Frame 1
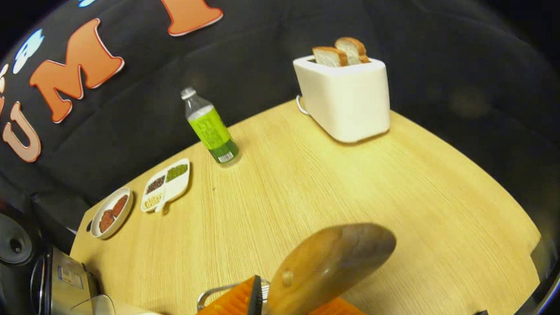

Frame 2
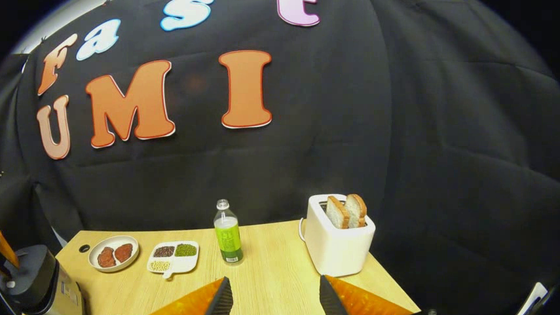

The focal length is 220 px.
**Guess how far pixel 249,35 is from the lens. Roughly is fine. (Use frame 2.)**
63 centimeters

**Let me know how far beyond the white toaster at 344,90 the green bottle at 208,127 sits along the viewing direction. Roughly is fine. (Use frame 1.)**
10 centimeters

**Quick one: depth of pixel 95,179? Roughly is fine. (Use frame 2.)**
61 centimeters

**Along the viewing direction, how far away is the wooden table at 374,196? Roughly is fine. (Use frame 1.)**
28 centimeters

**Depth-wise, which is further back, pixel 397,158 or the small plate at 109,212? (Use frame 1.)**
the small plate at 109,212

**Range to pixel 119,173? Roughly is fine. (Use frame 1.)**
65 centimeters

